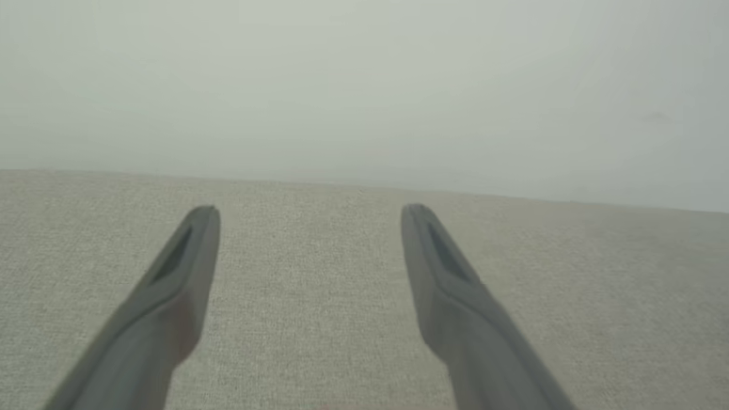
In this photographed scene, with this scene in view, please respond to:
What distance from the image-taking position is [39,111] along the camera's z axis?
0.552m

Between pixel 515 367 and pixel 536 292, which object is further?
pixel 536 292

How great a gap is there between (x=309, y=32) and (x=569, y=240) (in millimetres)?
371

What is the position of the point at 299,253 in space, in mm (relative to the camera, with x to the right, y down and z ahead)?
(-52, 37, 366)

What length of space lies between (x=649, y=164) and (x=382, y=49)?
1.513 ft

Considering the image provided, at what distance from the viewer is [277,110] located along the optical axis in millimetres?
598

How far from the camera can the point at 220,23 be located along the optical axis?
53.2cm

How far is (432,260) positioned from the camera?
0.289 feet

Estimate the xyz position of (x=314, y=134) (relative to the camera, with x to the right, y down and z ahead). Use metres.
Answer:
(-0.068, -0.099, 0.623)

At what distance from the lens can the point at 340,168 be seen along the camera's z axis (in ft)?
2.156

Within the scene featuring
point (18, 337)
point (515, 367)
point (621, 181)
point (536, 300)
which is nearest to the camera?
point (515, 367)

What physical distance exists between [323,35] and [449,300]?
0.533 m

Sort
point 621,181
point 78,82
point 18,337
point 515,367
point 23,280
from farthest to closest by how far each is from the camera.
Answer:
point 621,181 → point 78,82 → point 23,280 → point 18,337 → point 515,367

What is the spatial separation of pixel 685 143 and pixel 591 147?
0.502 feet

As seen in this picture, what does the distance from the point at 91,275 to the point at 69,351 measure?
6.8 cm

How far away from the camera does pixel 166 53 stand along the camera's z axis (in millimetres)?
539

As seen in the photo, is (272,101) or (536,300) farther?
(272,101)

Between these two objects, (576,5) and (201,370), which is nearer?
(201,370)

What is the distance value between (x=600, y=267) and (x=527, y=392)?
0.393 m

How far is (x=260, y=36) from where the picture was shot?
54.7 centimetres

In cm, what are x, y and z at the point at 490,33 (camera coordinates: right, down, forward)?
(15.9, -22.0, 59.0)

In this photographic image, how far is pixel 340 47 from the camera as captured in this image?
56.9 centimetres

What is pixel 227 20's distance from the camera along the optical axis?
531mm
